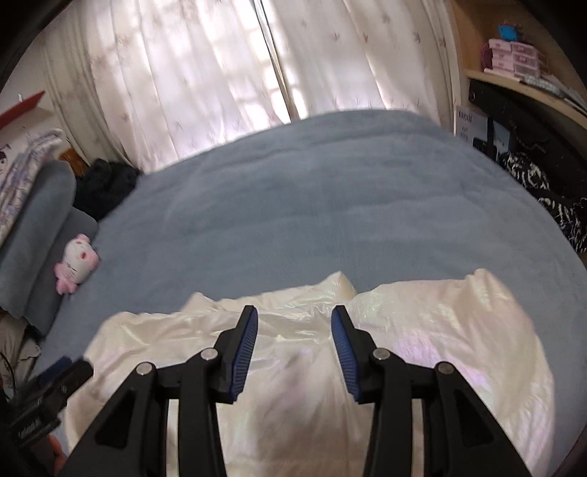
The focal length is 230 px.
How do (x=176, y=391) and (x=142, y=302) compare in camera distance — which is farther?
(x=142, y=302)

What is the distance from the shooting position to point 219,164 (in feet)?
2.478

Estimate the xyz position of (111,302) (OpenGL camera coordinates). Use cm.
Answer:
(-44.6, -12.1, -41.0)

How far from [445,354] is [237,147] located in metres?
0.960

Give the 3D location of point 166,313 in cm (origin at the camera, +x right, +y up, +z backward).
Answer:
(-23.1, -10.9, -35.3)

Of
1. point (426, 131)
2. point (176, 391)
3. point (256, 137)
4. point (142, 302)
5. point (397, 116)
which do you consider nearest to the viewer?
point (176, 391)

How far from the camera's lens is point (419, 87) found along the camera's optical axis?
70.7 centimetres

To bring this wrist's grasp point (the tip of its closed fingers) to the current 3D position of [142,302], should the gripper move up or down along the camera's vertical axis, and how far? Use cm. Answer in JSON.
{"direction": "down", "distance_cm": 6.6}

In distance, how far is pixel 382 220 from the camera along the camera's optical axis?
37.2 cm

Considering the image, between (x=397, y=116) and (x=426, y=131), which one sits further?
(x=397, y=116)

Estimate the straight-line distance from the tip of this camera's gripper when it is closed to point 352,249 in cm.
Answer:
24.0

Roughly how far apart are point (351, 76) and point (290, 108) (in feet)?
1.163

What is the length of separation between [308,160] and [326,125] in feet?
1.043

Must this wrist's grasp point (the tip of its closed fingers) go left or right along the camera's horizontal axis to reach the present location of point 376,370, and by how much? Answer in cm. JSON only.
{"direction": "right", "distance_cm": 2.8}

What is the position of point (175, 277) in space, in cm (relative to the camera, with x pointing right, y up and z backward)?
(-23.7, -5.0, -40.6)

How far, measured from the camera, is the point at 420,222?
34.6cm

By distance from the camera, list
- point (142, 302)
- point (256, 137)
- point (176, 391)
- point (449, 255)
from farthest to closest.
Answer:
1. point (256, 137)
2. point (142, 302)
3. point (449, 255)
4. point (176, 391)

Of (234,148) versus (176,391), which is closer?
(176,391)

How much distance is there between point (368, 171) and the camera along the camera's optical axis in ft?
1.593

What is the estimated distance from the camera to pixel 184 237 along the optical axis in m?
0.490

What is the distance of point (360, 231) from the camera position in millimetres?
369

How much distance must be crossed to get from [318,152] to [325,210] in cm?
28.3

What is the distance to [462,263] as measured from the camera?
268 millimetres

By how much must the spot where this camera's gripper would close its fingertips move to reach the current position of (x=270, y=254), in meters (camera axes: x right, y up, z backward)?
(-0.040, 0.034, -0.255)

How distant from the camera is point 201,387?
0.188 ft

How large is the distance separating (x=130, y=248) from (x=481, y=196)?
907 mm

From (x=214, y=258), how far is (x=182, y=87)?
101.1 cm
